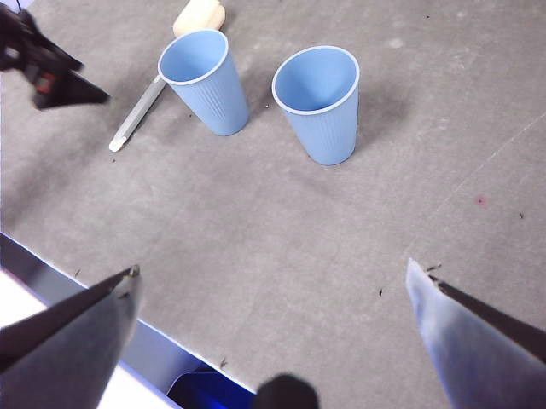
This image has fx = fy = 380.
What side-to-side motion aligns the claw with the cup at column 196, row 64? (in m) 0.097 meters to the left, more or less.
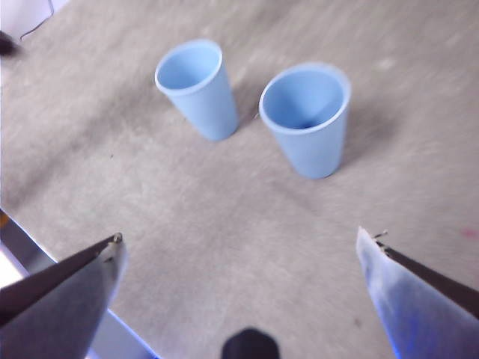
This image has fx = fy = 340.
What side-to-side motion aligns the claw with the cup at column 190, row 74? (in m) 0.068 meters to the left, more or less.
